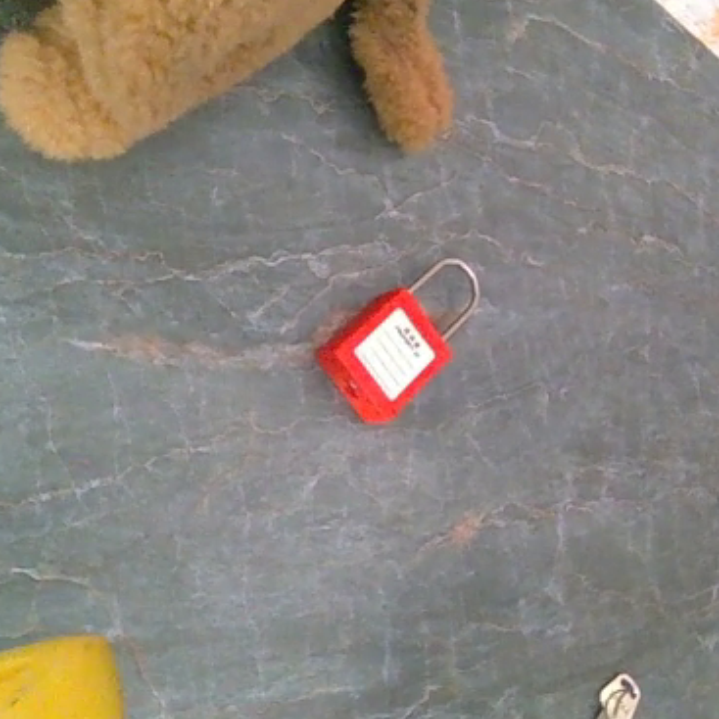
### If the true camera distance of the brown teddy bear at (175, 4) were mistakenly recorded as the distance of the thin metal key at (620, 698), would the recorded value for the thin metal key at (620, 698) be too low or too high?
too low

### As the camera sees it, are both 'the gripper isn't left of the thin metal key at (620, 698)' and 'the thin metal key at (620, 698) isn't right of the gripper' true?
no

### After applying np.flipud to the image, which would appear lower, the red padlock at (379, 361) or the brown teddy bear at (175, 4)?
the brown teddy bear

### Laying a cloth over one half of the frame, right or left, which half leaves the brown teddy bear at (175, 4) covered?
left

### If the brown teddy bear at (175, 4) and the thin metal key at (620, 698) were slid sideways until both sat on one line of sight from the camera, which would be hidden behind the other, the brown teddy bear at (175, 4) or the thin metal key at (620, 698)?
the thin metal key

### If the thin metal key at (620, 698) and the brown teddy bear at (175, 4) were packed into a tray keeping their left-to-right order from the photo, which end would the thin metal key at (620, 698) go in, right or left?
right

